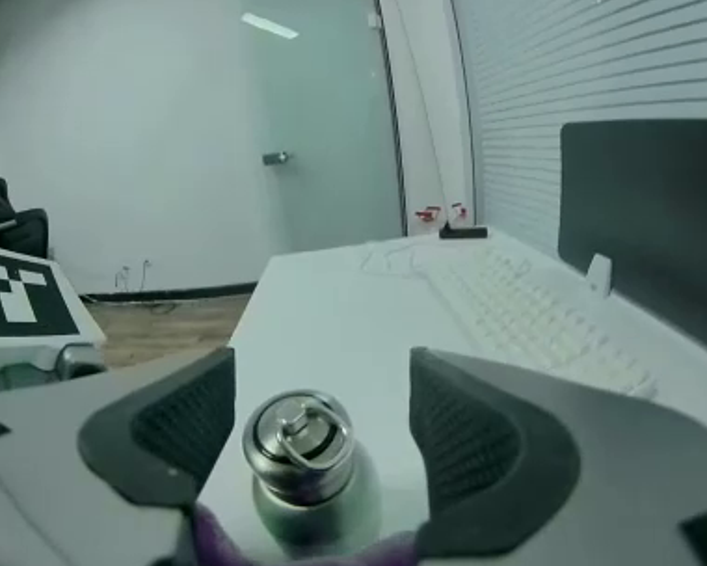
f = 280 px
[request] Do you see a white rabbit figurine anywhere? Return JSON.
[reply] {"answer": false}
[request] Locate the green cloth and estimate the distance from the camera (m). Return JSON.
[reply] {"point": null, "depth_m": null}
[request] Locate an upright bottle and estimate the distance from the camera (m). Return JSON.
[reply] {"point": [300, 470], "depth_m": 0.119}
[request] Measure the straight-line distance from point (252,43) to point (229,458). [m] Return JSON.
[reply] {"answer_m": 2.058}
[request] depth from camera for point (183,267)
[m] Return JSON.
[reply] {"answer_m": 2.027}
